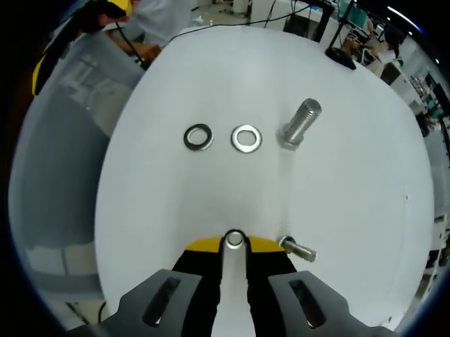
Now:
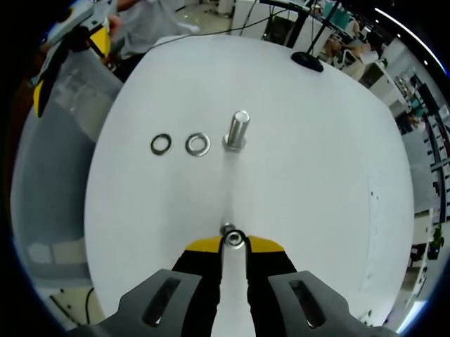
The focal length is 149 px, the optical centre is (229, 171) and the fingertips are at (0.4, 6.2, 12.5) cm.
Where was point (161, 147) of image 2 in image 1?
[198, 141]
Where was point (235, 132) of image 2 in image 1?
[297, 125]
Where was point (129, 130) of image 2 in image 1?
[154, 120]
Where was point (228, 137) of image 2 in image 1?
[286, 131]
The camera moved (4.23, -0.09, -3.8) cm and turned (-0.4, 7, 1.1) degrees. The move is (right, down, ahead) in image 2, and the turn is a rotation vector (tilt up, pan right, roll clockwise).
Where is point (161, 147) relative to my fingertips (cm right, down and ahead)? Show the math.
Same point in image 1: (198, 141)
Lens distortion: too large to triangulate
Depth by eye ≈ 20.1 cm
Right of the camera ≈ -10.0 cm
Down from the camera ≈ -3.5 cm
From the fingertips = (right, down, depth) - fingertips = (-10.0, -3.5, 20.1) - (0.4, 6.2, 12.5) = (-10.4, -9.7, 7.6) cm
Between the fingers? no
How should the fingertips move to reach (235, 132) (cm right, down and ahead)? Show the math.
Same point in image 1: (297, 125)
Lens distortion: too large to triangulate
Depth by eye ≈ 17.3 cm
Right of the camera ≈ 0.6 cm
Down from the camera ≈ -4.7 cm
From the fingertips = (right, down, depth) - fingertips = (0.6, -4.7, 17.3) - (0.4, 6.2, 12.5) = (0.2, -10.9, 4.8) cm
Between the fingers? no
